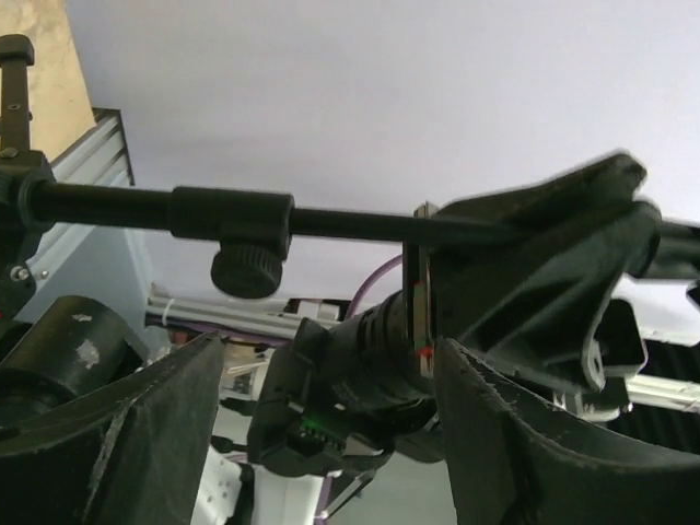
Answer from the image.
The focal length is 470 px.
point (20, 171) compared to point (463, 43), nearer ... point (20, 171)
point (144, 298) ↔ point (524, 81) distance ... 57 centimeters
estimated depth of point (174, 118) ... 53 centimeters
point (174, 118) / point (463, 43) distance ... 32 centimeters
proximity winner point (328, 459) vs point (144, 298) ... point (328, 459)
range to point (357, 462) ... 29 centimeters
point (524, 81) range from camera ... 47 centimeters
